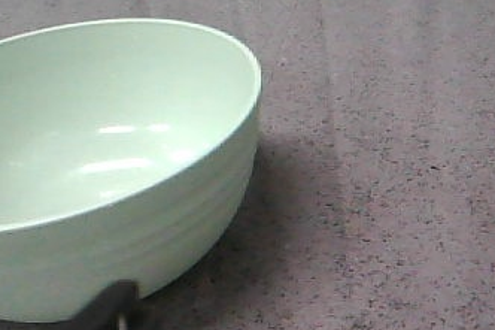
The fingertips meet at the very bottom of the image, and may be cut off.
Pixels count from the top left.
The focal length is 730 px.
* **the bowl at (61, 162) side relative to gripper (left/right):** left
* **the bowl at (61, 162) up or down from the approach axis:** down
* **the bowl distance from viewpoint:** 44 cm
